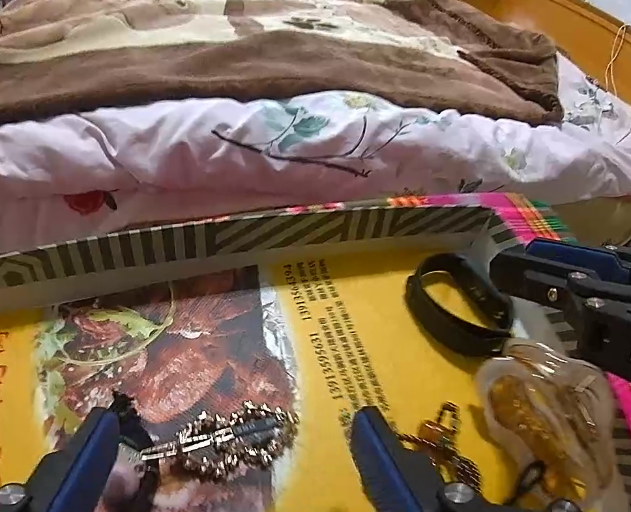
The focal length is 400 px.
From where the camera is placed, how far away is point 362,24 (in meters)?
1.00

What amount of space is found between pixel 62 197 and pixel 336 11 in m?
1.02

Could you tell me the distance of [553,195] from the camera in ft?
2.13

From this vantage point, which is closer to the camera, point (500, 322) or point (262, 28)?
point (500, 322)

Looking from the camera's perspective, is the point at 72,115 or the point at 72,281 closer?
the point at 72,281

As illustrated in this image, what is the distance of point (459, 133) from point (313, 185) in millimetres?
243

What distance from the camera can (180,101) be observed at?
0.45 meters

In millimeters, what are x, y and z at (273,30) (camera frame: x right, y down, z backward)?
(-63, -462, -722)

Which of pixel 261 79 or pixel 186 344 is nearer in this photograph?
pixel 186 344

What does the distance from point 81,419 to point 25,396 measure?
3.2cm

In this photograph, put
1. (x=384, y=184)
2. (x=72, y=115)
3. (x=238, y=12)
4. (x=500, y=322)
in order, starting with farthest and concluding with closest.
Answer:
(x=238, y=12), (x=384, y=184), (x=72, y=115), (x=500, y=322)

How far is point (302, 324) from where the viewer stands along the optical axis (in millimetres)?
190

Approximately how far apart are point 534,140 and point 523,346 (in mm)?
611

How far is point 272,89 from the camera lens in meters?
0.51

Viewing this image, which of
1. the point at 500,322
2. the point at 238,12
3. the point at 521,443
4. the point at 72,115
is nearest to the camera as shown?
the point at 521,443

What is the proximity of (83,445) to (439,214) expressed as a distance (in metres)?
0.21

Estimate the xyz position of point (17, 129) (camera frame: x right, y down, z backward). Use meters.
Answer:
(-0.340, -0.165, -0.363)

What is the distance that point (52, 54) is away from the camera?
52.4 centimetres

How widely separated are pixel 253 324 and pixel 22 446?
0.12 m

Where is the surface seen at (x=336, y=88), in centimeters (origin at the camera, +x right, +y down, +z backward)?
(3.8, -24.3, -54.7)

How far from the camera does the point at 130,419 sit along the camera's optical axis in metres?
0.14

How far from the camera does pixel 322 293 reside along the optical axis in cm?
20.6

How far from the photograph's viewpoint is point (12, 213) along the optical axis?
0.39m
